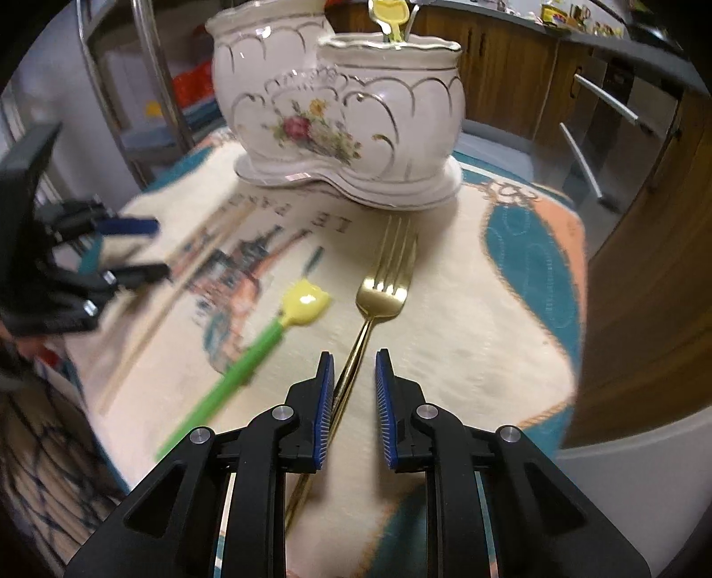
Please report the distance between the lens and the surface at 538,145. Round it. ~101 cm
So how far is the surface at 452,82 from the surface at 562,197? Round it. ~20 cm
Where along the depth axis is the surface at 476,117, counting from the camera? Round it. ~117 cm
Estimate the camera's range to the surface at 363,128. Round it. ~12 cm
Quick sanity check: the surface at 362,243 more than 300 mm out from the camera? No
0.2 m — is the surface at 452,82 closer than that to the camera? Yes
